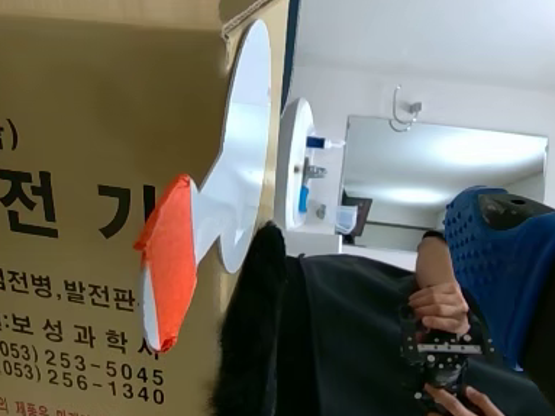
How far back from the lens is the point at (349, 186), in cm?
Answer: 331.8 centimeters
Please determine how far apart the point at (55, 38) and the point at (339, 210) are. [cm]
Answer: 287.4 centimeters
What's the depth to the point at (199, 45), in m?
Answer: 0.124 meters
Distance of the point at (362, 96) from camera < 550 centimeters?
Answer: Yes
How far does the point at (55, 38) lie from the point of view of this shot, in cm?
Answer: 12.9 centimeters
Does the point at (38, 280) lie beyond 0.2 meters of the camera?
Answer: No
